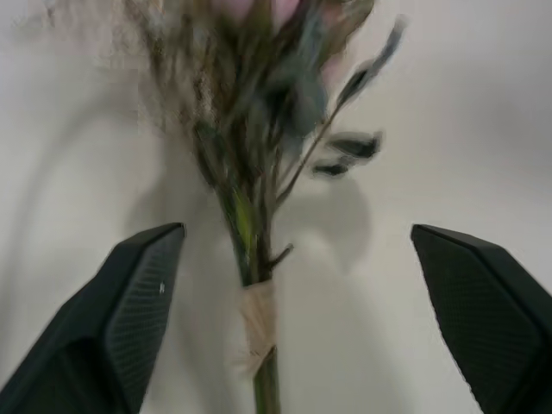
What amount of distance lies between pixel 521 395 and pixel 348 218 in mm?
104

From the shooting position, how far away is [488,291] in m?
0.069

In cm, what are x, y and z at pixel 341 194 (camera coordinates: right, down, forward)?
(3.2, -0.7, 16.4)

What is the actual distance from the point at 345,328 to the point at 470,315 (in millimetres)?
76

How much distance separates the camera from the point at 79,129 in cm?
17.7

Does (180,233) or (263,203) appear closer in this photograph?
(180,233)

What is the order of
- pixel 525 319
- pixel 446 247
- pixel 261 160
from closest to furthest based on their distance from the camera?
pixel 525 319
pixel 446 247
pixel 261 160

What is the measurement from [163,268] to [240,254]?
0.172 feet

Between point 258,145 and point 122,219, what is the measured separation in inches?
3.26

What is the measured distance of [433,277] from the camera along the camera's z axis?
0.092 meters

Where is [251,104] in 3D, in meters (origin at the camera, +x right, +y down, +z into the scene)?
(-0.008, -0.035, 0.116)

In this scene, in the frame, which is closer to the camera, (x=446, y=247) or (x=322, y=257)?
(x=446, y=247)

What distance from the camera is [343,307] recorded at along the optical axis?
0.149m

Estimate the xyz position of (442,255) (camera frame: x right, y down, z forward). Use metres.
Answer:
(0.043, 0.012, 0.089)

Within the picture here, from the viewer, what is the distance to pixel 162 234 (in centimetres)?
8.6

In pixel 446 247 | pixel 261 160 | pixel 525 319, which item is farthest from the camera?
pixel 261 160

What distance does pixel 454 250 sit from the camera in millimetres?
83

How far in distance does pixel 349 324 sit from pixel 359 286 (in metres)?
0.017

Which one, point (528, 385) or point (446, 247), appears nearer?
point (528, 385)

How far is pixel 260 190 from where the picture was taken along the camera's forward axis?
13.3 cm

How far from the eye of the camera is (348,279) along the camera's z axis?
0.153 metres

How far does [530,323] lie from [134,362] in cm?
7.5

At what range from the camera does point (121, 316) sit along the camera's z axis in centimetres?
6.3
